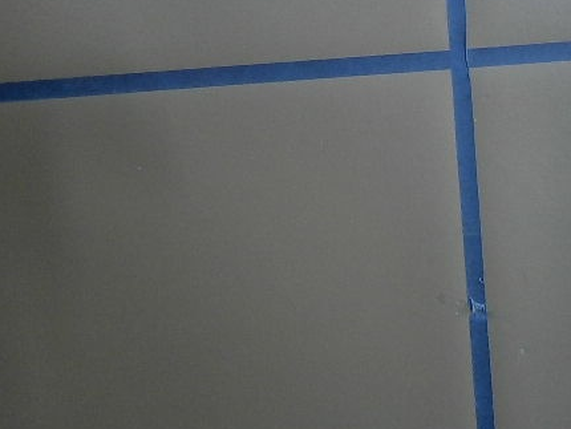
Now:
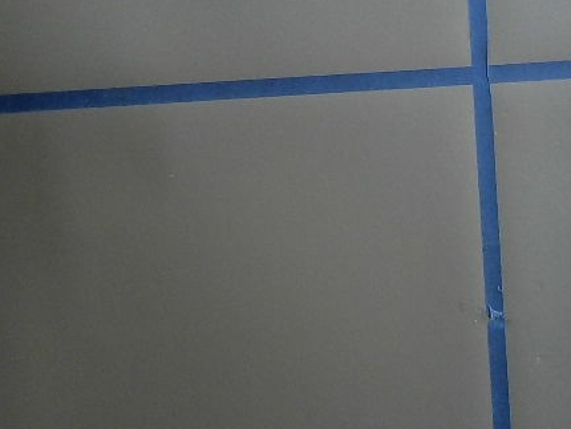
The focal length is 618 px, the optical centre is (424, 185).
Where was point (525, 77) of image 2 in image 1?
[505, 61]
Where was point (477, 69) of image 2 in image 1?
[455, 53]
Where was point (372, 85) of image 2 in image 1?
[346, 71]
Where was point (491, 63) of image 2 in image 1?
[470, 46]
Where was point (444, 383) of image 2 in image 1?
[425, 377]
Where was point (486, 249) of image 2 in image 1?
[467, 239]
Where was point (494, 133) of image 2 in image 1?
[474, 120]
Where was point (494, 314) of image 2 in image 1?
[476, 306]
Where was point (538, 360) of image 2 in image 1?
[522, 353]
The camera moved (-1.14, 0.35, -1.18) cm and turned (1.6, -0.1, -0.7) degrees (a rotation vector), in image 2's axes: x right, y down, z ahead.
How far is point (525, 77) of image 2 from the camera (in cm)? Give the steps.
Same point in image 1: (505, 61)
Lens distortion: small
Corrected for the turn = (505, 61) rotated by (-1.6, 0.1, 0.7) degrees = (507, 80)
Parallax in x = 507 - 525 = -18 px
Pixels from centre = 507 - 424 = 83 px
Depth = (focal length · move right - pixels from centre · move ahead) / parallax = (618 · (-1.14) - 83 · (-1.18)) / (-18) = (-704.52 - (-97.94)) / (-18) = -606.58 / (-18) = 33.7 cm
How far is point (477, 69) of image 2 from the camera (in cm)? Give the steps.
Same point in image 1: (455, 53)
Lens distortion: small
Corrected for the turn = (455, 53) rotated by (-1.6, 0.1, 0.7) degrees = (457, 71)
Parallax in x = 457 - 477 = -20 px
Pixels from centre = 457 - 424 = 33 px
Depth = (focal length · move right - pixels from centre · move ahead) / parallax = (618 · (-1.14) - 33 · (-1.18)) / (-20) = (-704.52 - (-38.94)) / (-20) = -665.58 / (-20) = 33.3 cm
